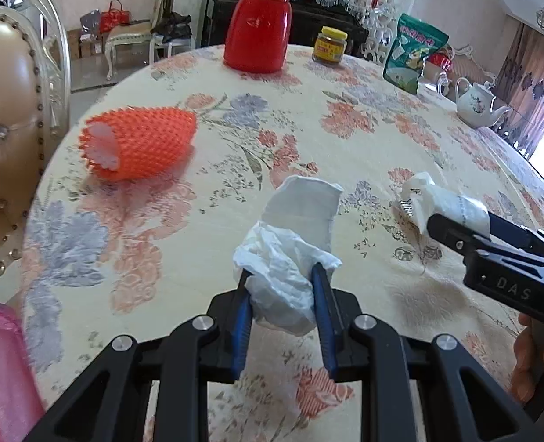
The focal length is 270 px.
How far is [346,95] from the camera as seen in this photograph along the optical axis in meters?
0.53

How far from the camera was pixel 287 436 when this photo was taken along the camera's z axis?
13.5 centimetres

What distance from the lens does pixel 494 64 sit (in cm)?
328.7

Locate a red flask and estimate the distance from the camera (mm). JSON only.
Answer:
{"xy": [260, 21], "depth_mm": 430}

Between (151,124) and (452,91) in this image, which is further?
(452,91)

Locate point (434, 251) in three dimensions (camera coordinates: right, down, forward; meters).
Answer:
(0.186, 0.038, 0.270)

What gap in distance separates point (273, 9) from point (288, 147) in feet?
1.09

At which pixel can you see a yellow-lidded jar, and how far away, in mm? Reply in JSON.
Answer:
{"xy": [329, 46], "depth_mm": 629}

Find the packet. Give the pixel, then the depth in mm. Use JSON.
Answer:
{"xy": [443, 202], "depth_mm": 176}

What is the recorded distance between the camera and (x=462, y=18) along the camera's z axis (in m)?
2.54

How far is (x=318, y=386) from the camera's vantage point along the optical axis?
16.2 centimetres

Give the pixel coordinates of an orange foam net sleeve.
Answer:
[139, 142]

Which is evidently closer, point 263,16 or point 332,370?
point 332,370

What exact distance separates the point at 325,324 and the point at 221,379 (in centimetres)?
3.8

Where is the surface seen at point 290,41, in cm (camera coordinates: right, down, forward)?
(15.2, -158.8, 201.8)

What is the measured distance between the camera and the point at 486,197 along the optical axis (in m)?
0.39

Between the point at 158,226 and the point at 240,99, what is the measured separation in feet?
0.92

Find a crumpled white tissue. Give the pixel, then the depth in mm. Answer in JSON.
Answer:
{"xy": [281, 268], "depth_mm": 112}

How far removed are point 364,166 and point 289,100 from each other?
191 millimetres

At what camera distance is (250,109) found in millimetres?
396

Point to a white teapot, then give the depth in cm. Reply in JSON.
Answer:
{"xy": [480, 101], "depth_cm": 61.0}

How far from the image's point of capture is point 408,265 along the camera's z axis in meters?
0.25

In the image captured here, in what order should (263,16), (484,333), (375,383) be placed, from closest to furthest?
(375,383) < (484,333) < (263,16)
